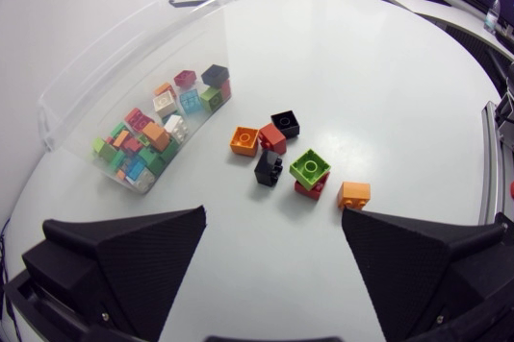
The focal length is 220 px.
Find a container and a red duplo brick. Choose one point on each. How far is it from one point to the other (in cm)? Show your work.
Container: at (163, 47), depth ≈ 19.0 cm
Red duplo brick: at (272, 138), depth ≈ 26.7 cm
Difference in the image plane ≈ 15.0 cm
Depth difference = 26.7 − 19.0 = 7.7 cm
Straight-line distance = √(difference in the image plane² + depth difference²) = √(15.0² + 7.7²) = 16.9 cm
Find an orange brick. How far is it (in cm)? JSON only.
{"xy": [353, 195], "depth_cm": 21.9}
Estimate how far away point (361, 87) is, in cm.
35.1
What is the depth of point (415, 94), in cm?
33.7
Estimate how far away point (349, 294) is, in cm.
19.0
